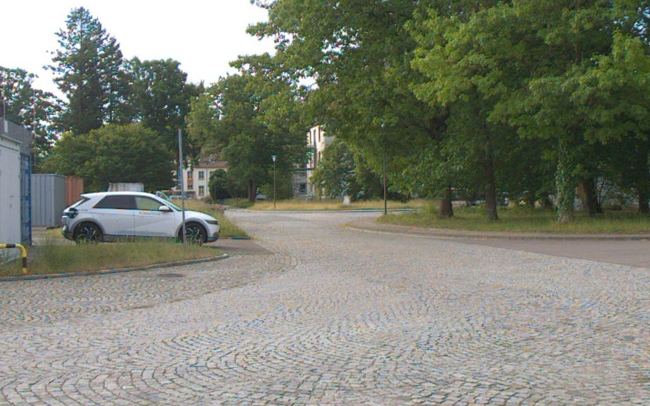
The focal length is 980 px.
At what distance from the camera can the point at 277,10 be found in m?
46.0

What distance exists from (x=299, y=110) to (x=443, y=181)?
7.71m

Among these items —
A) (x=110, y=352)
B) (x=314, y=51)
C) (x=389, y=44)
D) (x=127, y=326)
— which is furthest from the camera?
(x=314, y=51)

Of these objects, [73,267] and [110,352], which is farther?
[73,267]

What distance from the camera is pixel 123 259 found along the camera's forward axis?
21.7 metres

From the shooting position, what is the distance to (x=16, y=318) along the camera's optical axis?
45.8 ft

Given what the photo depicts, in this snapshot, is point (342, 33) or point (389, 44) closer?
point (389, 44)

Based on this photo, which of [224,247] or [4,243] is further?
[224,247]

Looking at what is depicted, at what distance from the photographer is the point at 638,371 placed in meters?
8.71

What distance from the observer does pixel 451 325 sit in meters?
11.3

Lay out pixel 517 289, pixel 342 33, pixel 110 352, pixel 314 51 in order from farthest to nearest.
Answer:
pixel 342 33 → pixel 314 51 → pixel 517 289 → pixel 110 352

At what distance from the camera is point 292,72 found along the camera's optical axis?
47.5 m

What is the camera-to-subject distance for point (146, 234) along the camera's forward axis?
28392 millimetres

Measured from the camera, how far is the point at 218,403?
7280 mm

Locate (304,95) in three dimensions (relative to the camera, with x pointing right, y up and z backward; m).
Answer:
(-0.96, 4.92, -46.97)

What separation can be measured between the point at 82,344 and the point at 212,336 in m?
1.39

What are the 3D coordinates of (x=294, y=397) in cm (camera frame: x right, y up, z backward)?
(-23, -142, -752)

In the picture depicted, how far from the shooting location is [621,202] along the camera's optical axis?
47.1 meters

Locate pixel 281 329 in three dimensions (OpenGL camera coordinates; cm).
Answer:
(-50, -138, -1120)

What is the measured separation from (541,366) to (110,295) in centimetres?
989

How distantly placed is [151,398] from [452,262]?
600 inches

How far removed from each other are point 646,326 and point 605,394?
146 inches

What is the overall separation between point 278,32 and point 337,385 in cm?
3723
